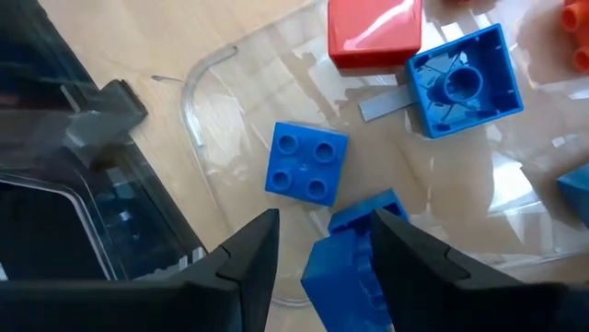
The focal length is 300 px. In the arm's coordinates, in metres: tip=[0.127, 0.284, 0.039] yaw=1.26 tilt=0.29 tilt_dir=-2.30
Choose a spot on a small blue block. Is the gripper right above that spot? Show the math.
Small blue block: pixel (573, 181)
Spot straight below the gripper: (333, 198)
Offset right in the picture: about 0.097 m
Offset up in the picture: about 0.010 m
Picture right, in the arm's axes = (cos(yaw), sin(yaw)) = (cos(1.26), sin(1.26)) = (0.306, 0.952)
Picture up, in the arm's axes = (-sin(yaw), cos(yaw)) = (-0.952, 0.306)
Move = offset right * picture right + offset up * picture up = 0.097 * (0.306, 0.952) + 0.010 * (-0.952, 0.306) = (0.020, 0.095) m
Target = tip + move = (0.127, 0.284) + (0.020, 0.095) = (0.147, 0.379) m
Distance to move = sqrt(0.020^2 + 0.095^2) = 0.097 m
Lined up (within 0.02 m)? 0.097 >= 0.02, so no
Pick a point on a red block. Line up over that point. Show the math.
Red block: pixel (373, 26)
Spot straight below the gripper: (333, 198)
Offset right in the picture: about 0.013 m
Offset up in the picture: about 0.067 m
Picture right, in the arm's axes = (cos(yaw), sin(yaw)) = (cos(1.26), sin(1.26)) = (0.306, 0.952)
Picture up, in the arm's axes = (-sin(yaw), cos(yaw)) = (-0.952, 0.306)
Move = offset right * picture right + offset up * picture up = 0.013 * (0.306, 0.952) + 0.067 * (-0.952, 0.306) = (-0.060, 0.033) m
Target = tip + move = (0.127, 0.284) + (-0.060, 0.033) = (0.067, 0.317) m
Distance to move = sqrt((-0.060)^2 + 0.033^2) = 0.068 m
Lined up before moving (within 0.02 m)? 0.068 >= 0.02, so no
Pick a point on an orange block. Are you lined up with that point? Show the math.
Orange block: pixel (575, 27)
Spot straight below the gripper: (333, 198)
Offset right in the picture: about 0.087 m
Offset up in the picture: about 0.069 m
Picture right, in the arm's axes = (cos(yaw), sin(yaw)) = (cos(1.26), sin(1.26)) = (0.306, 0.952)
Picture up, in the arm's axes = (-sin(yaw), cos(yaw)) = (-0.952, 0.306)
Move = offset right * picture right + offset up * picture up = 0.087 * (0.306, 0.952) + 0.069 * (-0.952, 0.306) = (-0.039, 0.104) m
Target = tip + move = (0.127, 0.284) + (-0.039, 0.104) = (0.088, 0.388) m
Distance to move = sqrt((-0.039)^2 + 0.104^2) = 0.111 m
Lined up (within 0.02 m)? 0.111 >= 0.02, so no
